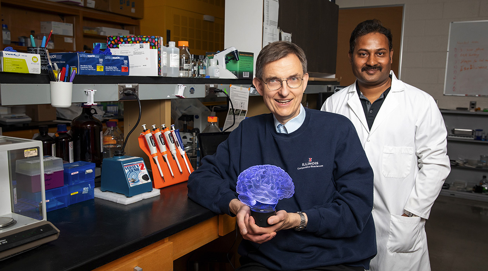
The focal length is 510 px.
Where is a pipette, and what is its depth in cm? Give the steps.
Position in the image: (152, 148)
Endpoints: (143, 124), (163, 181)
Span in the image = sqrt((163 - 143)^2 + (181 - 124)^2) = 60 px
Actual span ≈ 24.3 cm
Depth = focal length * actual span / span in the image = 510 * 24.3 / 60 = 206.6 cm
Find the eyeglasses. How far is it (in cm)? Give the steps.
Position in the image: (280, 83)
Endpoints: (266, 84), (302, 81)
Span in the image = sqrt((302 - 266)^2 + (84 - 81)^2) = 36 px
Actual span ≈ 13.0 cm
Depth = focal length * actual span / span in the image = 510 * 13.0 / 36 = 184.2 cm
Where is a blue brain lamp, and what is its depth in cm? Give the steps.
Position in the image: (263, 190)
Endpoints: (253, 216), (274, 165)
Span in the image = sqrt((274 - 253)^2 + (216 - 165)^2) = 55 px
Actual span ≈ 17.2 cm
Depth = focal length * actual span / span in the image = 510 * 17.2 / 55 = 159.5 cm
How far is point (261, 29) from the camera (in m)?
2.842
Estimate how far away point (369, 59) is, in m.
2.174
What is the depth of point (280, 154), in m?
1.797
